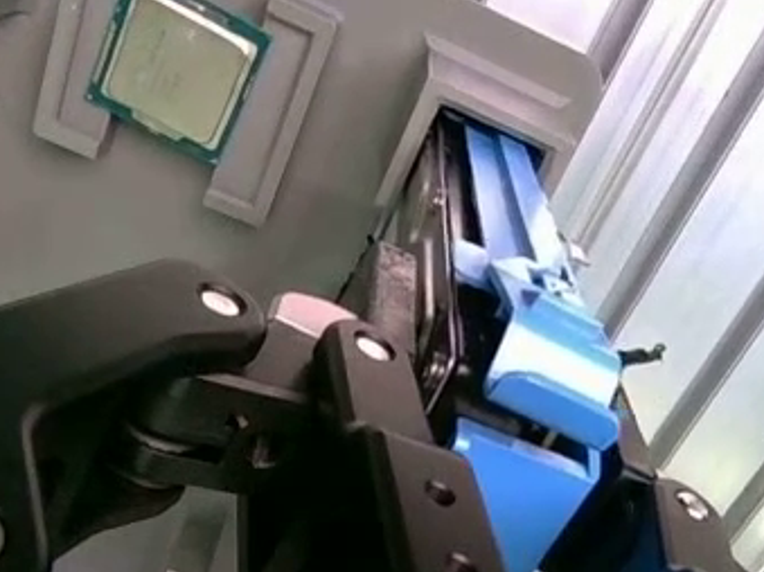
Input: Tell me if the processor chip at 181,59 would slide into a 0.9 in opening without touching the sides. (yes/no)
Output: No.
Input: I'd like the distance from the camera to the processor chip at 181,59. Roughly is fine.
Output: Around 9 in.
